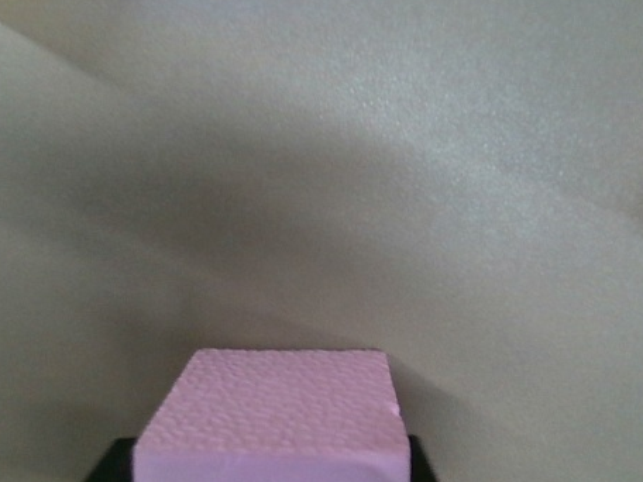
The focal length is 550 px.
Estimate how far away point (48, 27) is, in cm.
15.5
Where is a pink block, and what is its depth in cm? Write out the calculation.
Pixel: (274, 453)
Opposite edges: (134, 470), (408, 470)
Size in pixels = 408 - 134 = 274 px
Physical size ≈ 5.8 cm
Distance from the camera = focal length * physical size / size in pixels = 550 * 5.8 / 274 = 11.6 cm
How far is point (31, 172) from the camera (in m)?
0.163
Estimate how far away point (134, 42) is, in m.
0.155
